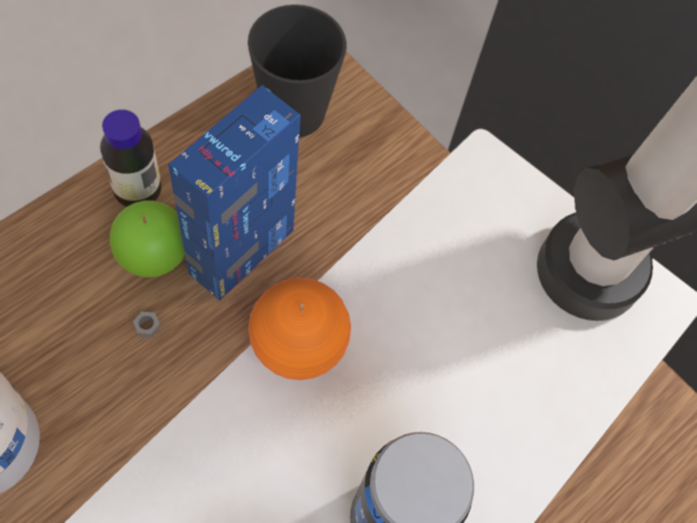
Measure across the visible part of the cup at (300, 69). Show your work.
Real size ≈ 8.1 cm
Opposite edges: (249, 53), (335, 81)
Apparent size = √((335 − 249)² + (81 − 53)²) = 90 px
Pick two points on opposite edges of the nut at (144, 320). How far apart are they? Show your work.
Real size ≈ 2.4 cm
Opposite edges: (141, 311), (152, 337)
Apparent size = √((152 − 141)² + (337 − 311)²) = 28 px
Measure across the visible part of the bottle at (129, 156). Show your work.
Real size ≈ 4.3 cm
Opposite edges: (103, 162), (154, 151)
Apparent size = √((154 − 103)² + (162 − 151)²) = 52 px
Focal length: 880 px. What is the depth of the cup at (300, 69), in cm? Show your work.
Depth = focal length × real size ÷ apparent size = 880 × 8.1 ÷ 90 = 79.2 cm
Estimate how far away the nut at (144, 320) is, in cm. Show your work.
Depth = focal length × real size ÷ apparent size = 880 × 2.4 ÷ 28 = 75.4 cm
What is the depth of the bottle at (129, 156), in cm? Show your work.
Depth = focal length × real size ÷ apparent size = 880 × 4.3 ÷ 52 = 72.8 cm
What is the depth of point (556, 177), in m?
1.34
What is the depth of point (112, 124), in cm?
71.3
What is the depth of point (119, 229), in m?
0.72
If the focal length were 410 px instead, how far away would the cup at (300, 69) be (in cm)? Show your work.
Depth = focal length × real size ÷ apparent size = 410 × 8.1 ÷ 90 = 36.9 cm
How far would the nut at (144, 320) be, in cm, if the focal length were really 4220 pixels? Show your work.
Depth = focal length × real size ÷ apparent size = 4220 × 2.4 ÷ 28 = 361.7 cm
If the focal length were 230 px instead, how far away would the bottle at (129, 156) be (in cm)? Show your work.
Depth = focal length × real size ÷ apparent size = 230 × 4.3 ÷ 52 = 19.0 cm
